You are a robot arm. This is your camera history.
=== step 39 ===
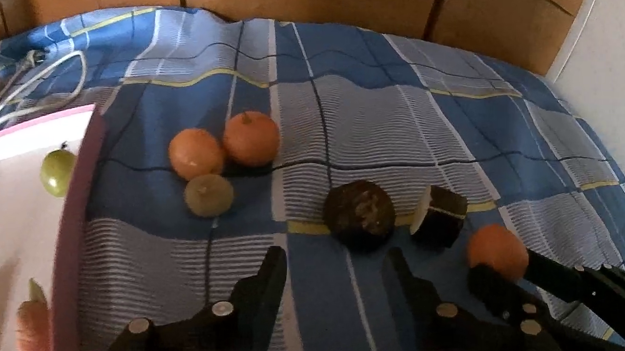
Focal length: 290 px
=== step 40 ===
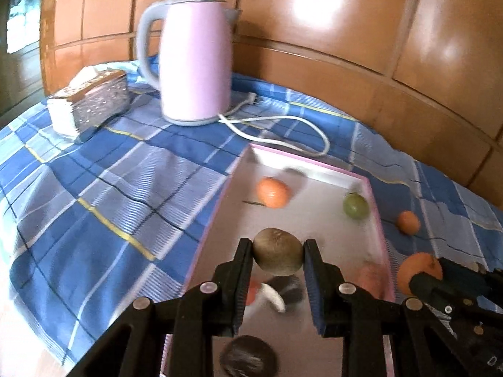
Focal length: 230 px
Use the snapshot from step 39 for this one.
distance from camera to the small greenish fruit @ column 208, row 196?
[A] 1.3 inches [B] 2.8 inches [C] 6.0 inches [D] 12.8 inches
C

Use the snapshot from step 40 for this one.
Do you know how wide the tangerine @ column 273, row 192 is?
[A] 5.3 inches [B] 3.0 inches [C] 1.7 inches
C

